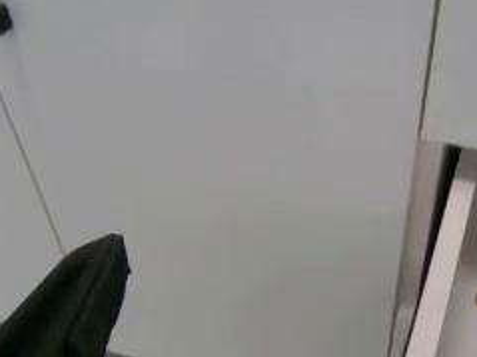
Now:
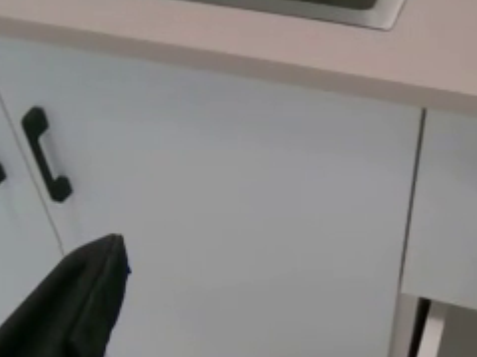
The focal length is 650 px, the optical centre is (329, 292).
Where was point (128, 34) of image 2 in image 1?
out of view
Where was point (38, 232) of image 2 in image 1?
out of view
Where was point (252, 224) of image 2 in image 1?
[233, 46]
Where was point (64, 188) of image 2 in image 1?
[3, 20]
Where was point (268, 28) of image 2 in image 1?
out of view
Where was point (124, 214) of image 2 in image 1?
[76, 50]
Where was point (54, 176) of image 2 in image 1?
out of view
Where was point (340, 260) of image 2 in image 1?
[345, 91]
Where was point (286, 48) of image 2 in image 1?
out of view
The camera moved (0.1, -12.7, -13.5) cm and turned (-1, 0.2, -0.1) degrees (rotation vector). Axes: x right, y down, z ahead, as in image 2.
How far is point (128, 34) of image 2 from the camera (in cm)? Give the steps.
Match in image 1: out of view, so can't triangulate
Depth by eye ~ 49.0 cm
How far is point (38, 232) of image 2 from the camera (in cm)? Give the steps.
Match in image 1: out of view, so can't triangulate
Depth by eye ~ 71.8 cm
